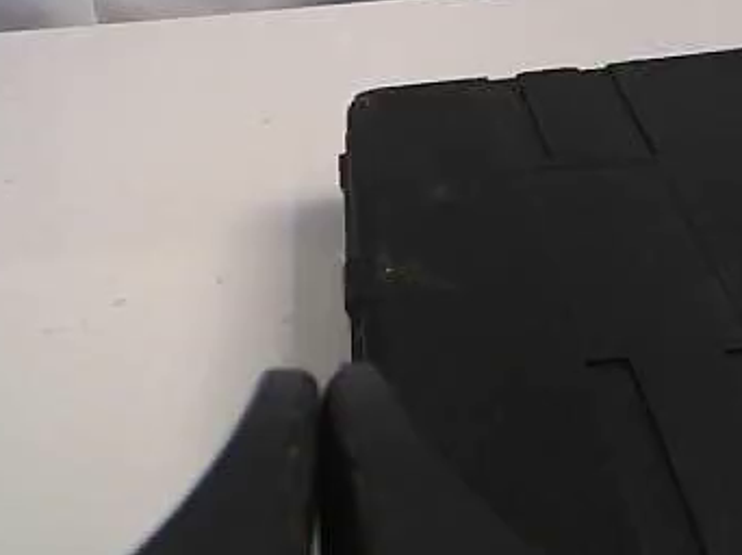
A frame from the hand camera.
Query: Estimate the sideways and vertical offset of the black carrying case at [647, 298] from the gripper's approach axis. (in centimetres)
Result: Go 10 centimetres to the right and 7 centimetres down.
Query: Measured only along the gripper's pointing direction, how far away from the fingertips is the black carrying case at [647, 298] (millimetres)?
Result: Something like 189 millimetres.
